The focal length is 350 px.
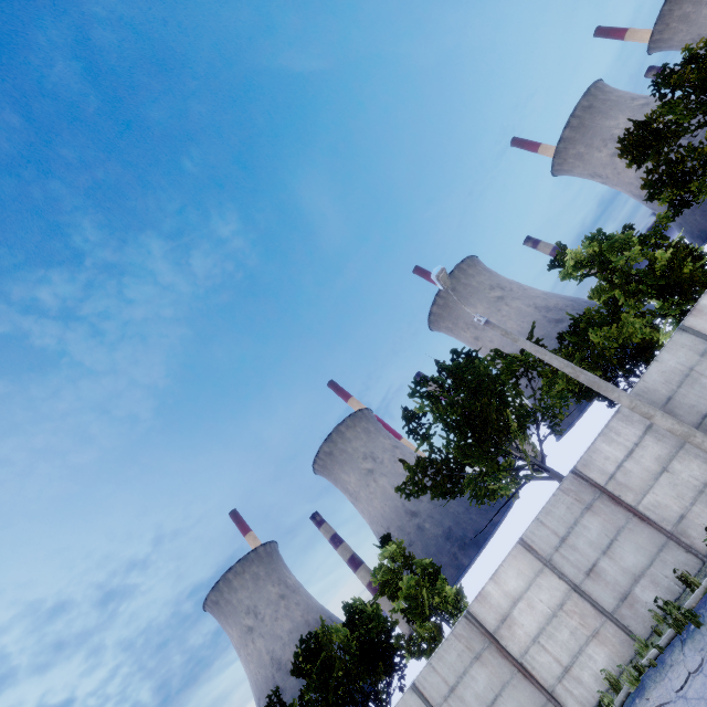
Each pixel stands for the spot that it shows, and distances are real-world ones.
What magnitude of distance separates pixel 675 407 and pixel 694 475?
6.60ft

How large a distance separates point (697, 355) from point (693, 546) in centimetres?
565

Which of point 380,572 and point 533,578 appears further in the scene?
point 380,572

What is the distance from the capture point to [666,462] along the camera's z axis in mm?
10672

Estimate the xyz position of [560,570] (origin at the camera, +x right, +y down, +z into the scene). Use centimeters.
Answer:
(640, 671, 1093)

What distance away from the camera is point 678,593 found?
9.80m

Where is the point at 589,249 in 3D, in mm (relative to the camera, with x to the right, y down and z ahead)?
(10086, -4464, 15117)

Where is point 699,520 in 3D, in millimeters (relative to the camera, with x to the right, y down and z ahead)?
(9843, 4757, 10047)

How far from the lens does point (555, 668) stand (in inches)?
407

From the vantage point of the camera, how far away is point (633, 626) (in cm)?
996

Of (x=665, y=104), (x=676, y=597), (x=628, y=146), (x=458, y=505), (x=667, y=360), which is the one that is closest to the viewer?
(x=676, y=597)

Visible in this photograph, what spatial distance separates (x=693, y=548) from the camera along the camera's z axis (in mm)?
9914

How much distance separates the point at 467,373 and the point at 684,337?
7413mm

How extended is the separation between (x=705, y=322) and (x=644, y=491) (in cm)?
574

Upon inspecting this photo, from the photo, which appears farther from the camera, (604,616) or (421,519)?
(421,519)

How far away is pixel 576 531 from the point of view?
11055 mm

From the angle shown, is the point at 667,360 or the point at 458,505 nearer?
the point at 667,360

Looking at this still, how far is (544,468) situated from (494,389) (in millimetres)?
4019

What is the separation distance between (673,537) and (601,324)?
9.61 meters

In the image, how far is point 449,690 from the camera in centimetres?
1105

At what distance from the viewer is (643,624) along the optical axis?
32.5 feet

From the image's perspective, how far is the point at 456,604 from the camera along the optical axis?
16.1 metres

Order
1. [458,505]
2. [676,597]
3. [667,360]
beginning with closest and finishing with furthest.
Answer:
[676,597] → [667,360] → [458,505]
